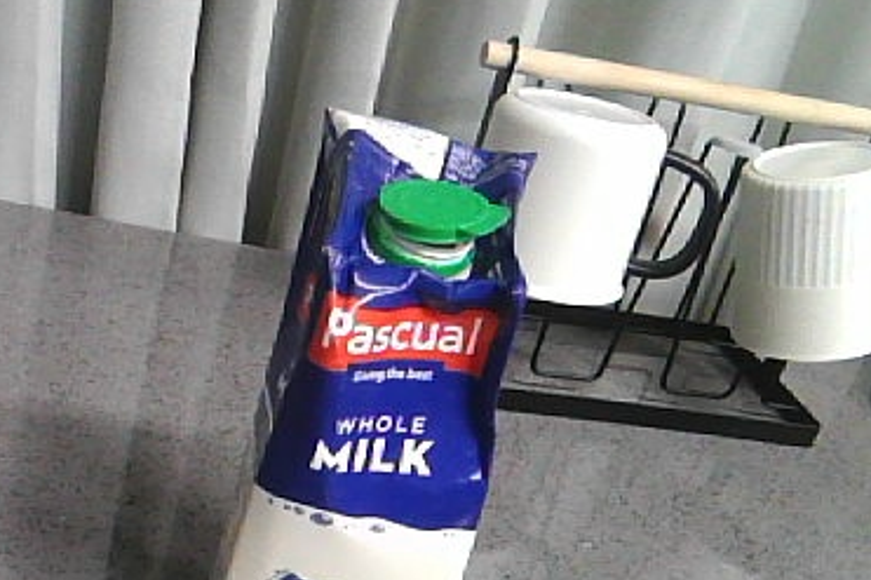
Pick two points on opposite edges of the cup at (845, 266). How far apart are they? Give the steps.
Actual span ≈ 11.3 cm
Edges: (841, 358), (852, 142)
Span in pixels = √((852 - 841)² + (358 - 142)²) = 216 px
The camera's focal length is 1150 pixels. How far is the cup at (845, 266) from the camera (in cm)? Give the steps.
Depth = focal length × actual span / span in pixels = 1150 × 11.3 / 216 = 60.2 cm
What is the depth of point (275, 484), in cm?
33.0
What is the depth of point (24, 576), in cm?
44.6
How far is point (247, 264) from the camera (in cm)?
74.8
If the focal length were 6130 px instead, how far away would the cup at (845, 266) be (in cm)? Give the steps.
Depth = focal length × actual span / span in pixels = 6130 × 11.3 / 216 = 320.7 cm
